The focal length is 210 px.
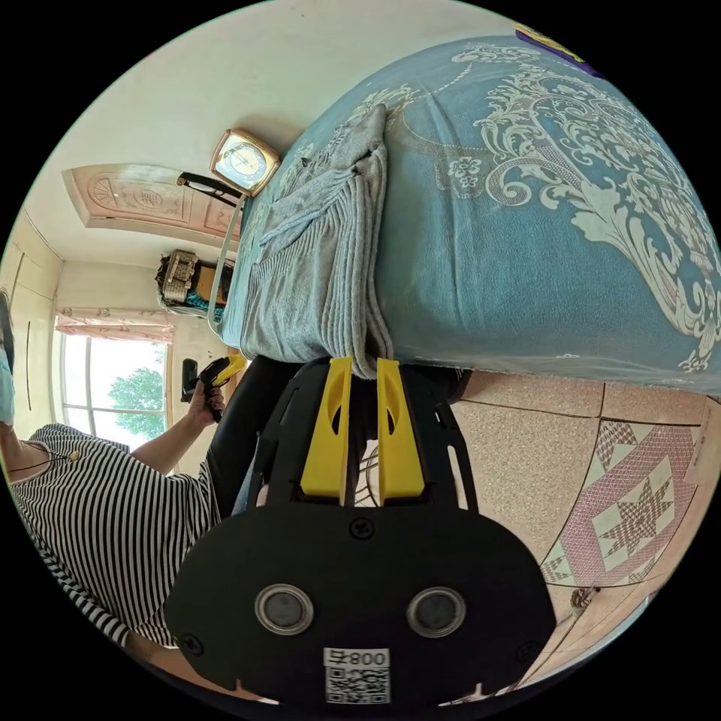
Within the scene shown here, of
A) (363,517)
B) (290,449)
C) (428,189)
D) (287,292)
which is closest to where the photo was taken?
(363,517)

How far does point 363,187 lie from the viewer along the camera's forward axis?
0.208 metres

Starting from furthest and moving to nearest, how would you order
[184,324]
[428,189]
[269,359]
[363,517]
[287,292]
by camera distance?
[184,324] > [269,359] > [287,292] > [428,189] > [363,517]

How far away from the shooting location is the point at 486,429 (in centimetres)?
56.9

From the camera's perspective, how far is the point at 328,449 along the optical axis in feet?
0.231

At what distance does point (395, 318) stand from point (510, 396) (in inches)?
20.99

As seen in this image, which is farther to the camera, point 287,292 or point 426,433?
point 287,292

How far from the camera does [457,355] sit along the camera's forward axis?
0.716 feet

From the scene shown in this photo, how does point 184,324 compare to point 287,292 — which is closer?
point 287,292

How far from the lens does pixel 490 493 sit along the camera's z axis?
0.527 m

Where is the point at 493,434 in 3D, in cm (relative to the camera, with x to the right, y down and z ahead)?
(40.3, 21.1, 55.1)

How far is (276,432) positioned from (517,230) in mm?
196

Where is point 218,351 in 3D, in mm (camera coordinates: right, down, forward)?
(-2061, -199, 2588)

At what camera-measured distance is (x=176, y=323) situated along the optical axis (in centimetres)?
207.4

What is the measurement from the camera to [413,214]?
0.178 metres

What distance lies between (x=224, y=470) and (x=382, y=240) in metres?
0.447

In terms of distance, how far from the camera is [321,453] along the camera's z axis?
0.069m

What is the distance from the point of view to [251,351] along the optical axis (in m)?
0.450

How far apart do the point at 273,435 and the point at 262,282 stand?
49.1 centimetres

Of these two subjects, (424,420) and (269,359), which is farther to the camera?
(269,359)

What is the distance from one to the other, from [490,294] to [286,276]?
334mm

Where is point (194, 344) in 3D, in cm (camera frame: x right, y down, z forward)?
(-227.8, -29.1, 231.3)

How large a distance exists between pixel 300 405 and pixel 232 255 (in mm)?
2483
